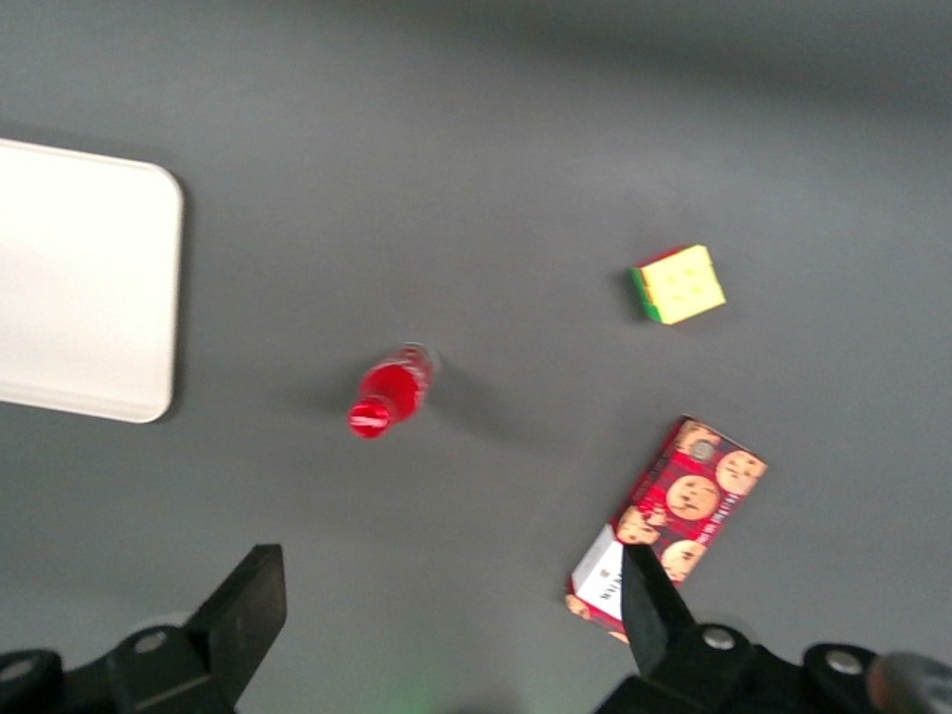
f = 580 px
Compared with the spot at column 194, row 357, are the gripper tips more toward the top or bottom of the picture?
bottom

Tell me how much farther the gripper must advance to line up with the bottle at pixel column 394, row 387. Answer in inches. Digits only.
12.1

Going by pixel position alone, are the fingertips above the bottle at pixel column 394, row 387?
no

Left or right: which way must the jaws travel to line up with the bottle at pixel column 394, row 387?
left

